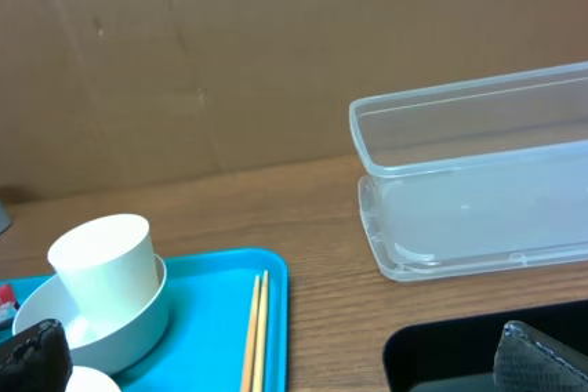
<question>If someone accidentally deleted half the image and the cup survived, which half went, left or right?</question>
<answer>right</answer>
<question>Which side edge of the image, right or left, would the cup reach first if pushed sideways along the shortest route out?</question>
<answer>left</answer>
